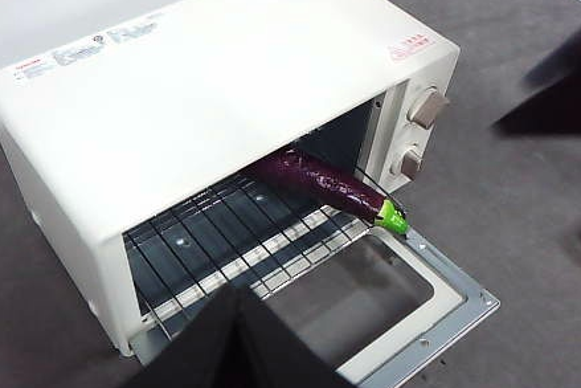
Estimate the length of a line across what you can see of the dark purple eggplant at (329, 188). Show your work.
Actual span ≈ 3.5 cm
Opposite edges: (324, 204), (337, 168)
Apparent span = sqrt((337 - 324)^2 + (204 - 168)^2) = 38 px
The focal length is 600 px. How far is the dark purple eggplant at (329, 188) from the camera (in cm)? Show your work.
Distance from the camera = focal length * actual span / apparent span = 600 * 3.5 / 38 = 55.3 cm
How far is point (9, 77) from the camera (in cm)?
49.8
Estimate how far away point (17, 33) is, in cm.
69.3
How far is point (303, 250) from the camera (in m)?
0.585
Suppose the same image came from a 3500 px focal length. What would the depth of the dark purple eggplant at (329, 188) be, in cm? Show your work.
Distance from the camera = focal length * actual span / apparent span = 3500 * 3.5 / 38 = 322.4 cm
